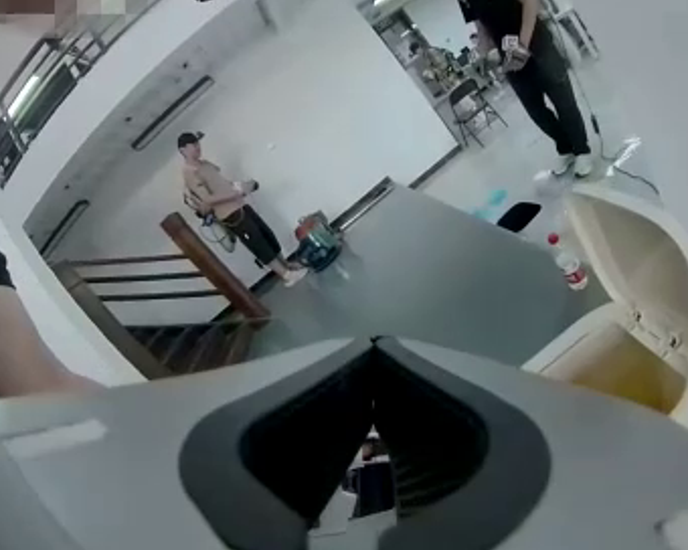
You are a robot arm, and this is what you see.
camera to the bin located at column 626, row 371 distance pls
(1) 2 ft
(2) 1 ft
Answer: (2)
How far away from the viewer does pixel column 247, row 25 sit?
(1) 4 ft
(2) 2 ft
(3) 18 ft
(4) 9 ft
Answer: (4)
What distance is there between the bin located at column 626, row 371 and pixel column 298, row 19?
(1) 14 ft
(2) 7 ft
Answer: (1)
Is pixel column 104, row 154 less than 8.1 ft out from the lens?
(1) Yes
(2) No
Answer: (2)
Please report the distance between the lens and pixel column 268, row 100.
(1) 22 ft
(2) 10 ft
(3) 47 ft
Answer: (2)
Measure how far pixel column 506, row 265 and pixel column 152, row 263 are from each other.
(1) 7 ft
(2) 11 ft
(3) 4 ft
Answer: (2)
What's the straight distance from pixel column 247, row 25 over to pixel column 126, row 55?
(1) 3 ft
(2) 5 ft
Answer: (2)
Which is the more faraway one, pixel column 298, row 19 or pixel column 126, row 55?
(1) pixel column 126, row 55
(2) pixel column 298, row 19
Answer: (2)
